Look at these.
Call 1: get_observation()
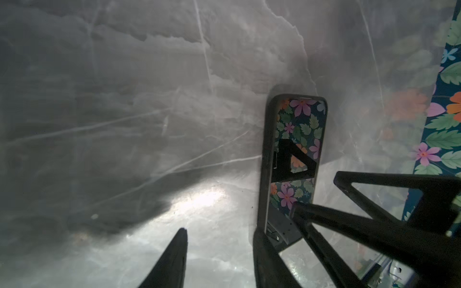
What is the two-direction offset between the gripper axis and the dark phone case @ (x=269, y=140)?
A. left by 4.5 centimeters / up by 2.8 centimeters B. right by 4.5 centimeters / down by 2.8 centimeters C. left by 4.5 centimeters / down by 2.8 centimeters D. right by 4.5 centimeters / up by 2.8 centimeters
D.
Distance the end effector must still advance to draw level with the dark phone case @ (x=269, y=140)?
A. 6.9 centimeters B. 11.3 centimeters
A.
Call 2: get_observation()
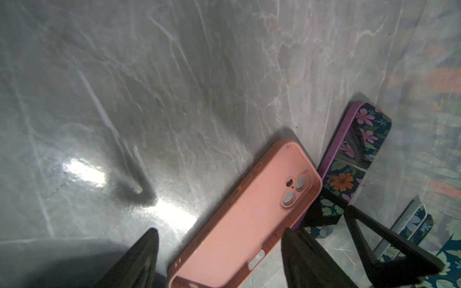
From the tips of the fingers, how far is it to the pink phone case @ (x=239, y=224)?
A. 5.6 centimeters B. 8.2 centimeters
A.
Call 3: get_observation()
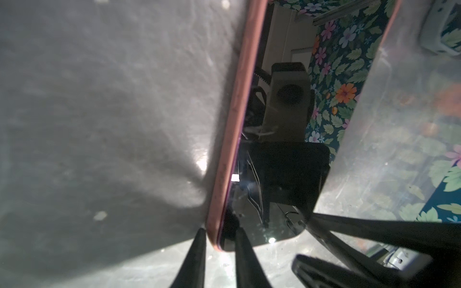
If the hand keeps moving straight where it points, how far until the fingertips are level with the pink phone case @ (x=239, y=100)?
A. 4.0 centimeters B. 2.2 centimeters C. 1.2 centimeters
C.
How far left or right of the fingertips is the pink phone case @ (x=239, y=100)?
right by 0.9 centimeters
